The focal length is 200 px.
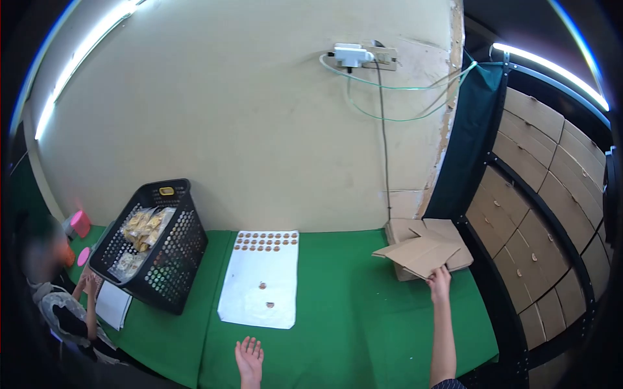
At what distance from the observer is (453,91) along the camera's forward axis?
0.53 m

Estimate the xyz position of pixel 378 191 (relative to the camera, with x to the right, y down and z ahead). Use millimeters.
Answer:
(273, -28, 823)

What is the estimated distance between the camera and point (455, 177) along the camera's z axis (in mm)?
753

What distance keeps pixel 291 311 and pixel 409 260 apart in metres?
0.46

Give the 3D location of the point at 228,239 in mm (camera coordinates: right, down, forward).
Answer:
(-446, 216, 947)

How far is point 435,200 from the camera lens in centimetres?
86.5

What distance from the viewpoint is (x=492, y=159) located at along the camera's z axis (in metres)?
0.61

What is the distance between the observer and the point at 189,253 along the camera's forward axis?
69.5 centimetres

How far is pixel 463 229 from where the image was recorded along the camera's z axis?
2.697 feet

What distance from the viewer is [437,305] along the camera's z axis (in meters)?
0.38

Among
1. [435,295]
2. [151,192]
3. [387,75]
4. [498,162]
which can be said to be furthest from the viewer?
[151,192]

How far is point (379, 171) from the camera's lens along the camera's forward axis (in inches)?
29.73

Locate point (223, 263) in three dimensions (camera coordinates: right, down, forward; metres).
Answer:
(-0.428, 0.308, 0.821)

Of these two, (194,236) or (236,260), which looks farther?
(236,260)

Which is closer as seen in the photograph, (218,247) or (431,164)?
(431,164)

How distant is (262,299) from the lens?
2.270 ft

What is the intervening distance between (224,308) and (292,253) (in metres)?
0.40

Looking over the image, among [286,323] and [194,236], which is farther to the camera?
[194,236]

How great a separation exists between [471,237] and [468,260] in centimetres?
17.2

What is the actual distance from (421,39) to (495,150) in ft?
1.86

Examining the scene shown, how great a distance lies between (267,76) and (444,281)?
82.7cm

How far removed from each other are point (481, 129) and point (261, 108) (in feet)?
2.93

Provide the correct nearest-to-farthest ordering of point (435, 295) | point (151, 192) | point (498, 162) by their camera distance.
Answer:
point (435, 295)
point (498, 162)
point (151, 192)
